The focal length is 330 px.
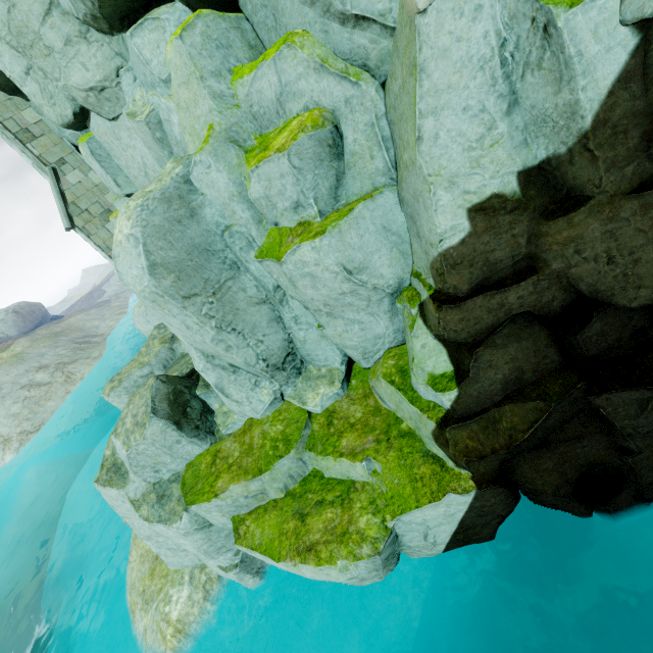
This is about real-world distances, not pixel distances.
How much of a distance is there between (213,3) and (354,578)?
9.92 metres

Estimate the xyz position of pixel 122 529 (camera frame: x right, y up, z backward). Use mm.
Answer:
(-8830, -8786, -14164)

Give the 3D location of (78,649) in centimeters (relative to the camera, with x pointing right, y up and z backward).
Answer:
(-811, -1055, -1066)

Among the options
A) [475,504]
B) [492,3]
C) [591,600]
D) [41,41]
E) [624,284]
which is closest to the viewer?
[492,3]

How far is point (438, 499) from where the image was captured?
5195 millimetres

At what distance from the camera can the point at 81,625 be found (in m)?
11.7

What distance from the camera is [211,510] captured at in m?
6.98

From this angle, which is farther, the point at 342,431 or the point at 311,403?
the point at 311,403

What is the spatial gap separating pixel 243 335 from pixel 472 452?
4.64 meters

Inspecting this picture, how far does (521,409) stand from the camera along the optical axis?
4.60 metres

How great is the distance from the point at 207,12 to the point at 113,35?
2781 mm

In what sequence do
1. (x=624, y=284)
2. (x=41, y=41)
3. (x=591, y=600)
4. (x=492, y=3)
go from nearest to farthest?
(x=492, y=3) < (x=624, y=284) < (x=591, y=600) < (x=41, y=41)

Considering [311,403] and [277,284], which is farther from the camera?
[311,403]

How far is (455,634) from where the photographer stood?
20.5 ft

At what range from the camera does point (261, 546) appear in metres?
6.38

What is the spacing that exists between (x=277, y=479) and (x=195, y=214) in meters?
5.45

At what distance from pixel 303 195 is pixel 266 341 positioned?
3.23m

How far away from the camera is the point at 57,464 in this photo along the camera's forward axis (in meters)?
26.3

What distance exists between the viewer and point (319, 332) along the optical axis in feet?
23.2

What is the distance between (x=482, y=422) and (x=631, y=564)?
4.10m

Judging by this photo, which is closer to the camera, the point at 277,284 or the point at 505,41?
the point at 505,41

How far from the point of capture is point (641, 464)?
4.85m

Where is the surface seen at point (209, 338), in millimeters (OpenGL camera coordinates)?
(-2288, -230, -6395)
